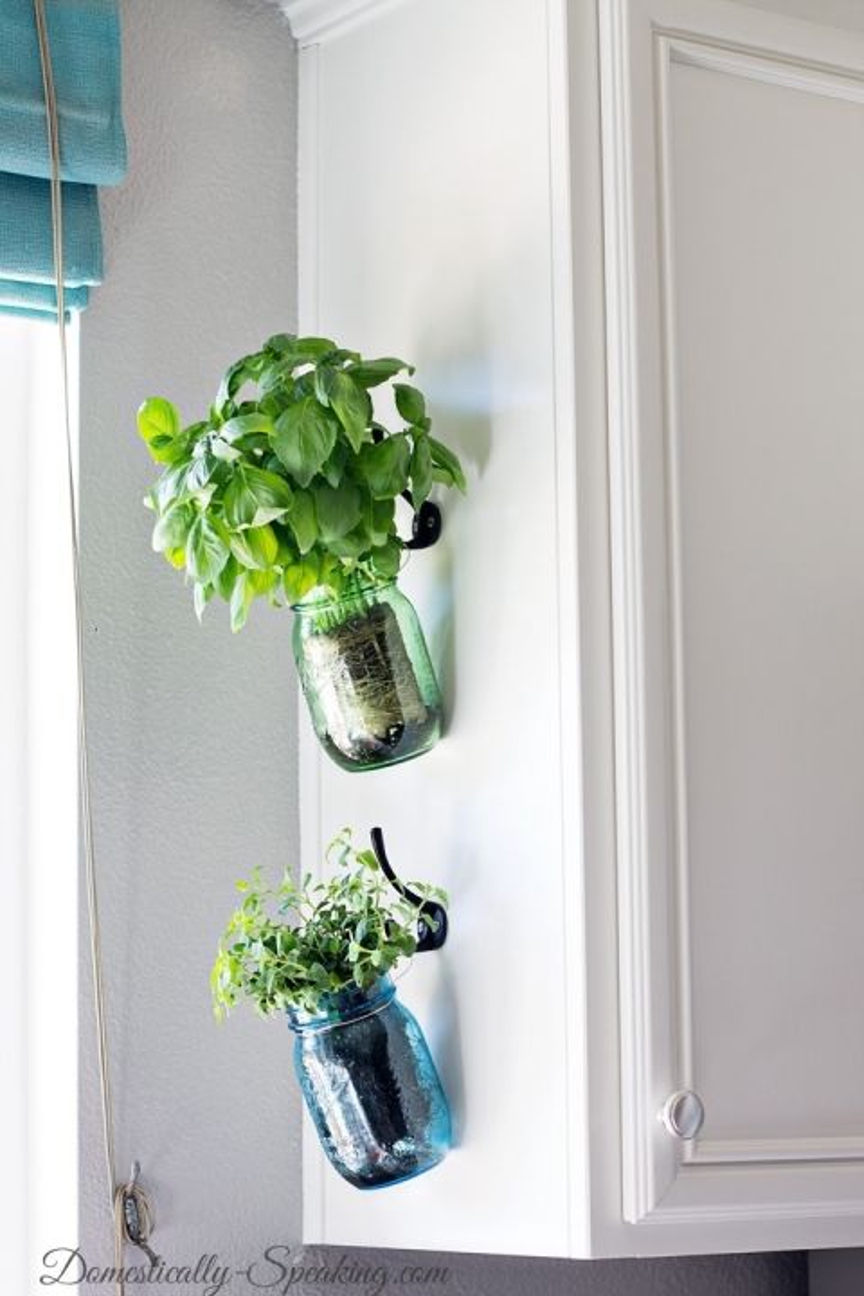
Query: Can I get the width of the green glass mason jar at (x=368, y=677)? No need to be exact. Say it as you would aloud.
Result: Eight centimetres
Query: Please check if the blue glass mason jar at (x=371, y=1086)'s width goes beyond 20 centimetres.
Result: No
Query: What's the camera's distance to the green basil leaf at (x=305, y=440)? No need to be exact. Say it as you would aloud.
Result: One hundred sixty-nine centimetres
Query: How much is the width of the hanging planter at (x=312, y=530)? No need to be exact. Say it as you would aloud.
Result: Eighteen centimetres
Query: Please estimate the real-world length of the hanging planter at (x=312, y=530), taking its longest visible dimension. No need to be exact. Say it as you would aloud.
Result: Twenty-six centimetres
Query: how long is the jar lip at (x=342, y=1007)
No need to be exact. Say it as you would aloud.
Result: Seven centimetres
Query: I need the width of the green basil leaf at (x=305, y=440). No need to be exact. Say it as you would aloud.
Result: Four centimetres
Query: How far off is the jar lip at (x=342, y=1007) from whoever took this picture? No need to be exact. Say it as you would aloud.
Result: One hundred seventy-one centimetres
